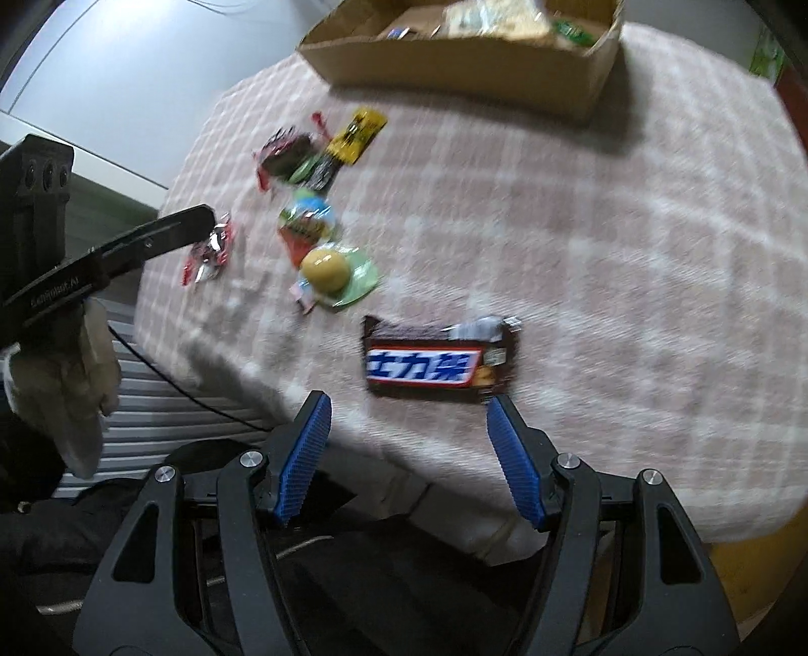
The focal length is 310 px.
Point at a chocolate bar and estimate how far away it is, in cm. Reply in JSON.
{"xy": [467, 361], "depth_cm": 13.6}
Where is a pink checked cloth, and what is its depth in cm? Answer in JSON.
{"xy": [644, 240], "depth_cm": 12.4}
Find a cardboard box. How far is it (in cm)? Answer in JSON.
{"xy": [556, 78], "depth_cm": 11.9}
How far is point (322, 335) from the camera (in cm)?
18.8
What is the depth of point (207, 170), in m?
0.311
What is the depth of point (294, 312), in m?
0.200
